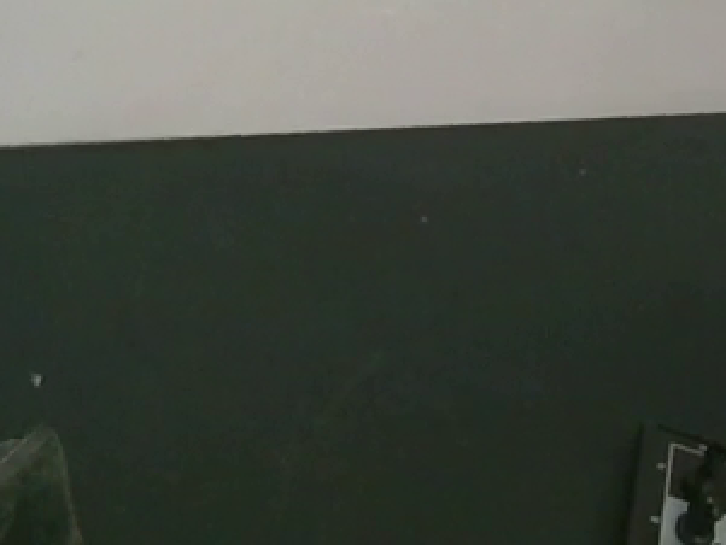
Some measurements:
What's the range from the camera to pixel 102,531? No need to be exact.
0.43 metres

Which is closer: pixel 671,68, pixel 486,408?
pixel 486,408

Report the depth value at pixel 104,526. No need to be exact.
0.43 metres

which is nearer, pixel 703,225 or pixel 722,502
pixel 722,502

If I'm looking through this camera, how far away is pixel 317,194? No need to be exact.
0.61 metres

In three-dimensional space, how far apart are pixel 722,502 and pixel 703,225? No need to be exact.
0.24 metres

